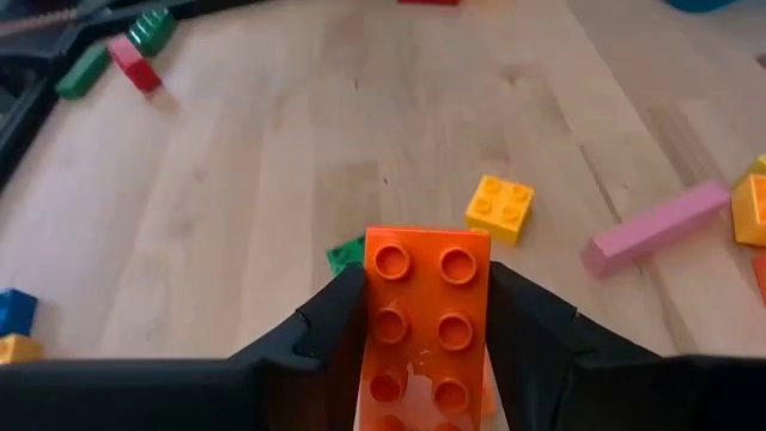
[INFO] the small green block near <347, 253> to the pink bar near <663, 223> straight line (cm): 17.0
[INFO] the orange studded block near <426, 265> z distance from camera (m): 0.098
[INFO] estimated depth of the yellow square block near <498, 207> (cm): 22.7
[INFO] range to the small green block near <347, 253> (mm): 228
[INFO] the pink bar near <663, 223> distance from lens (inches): 7.8
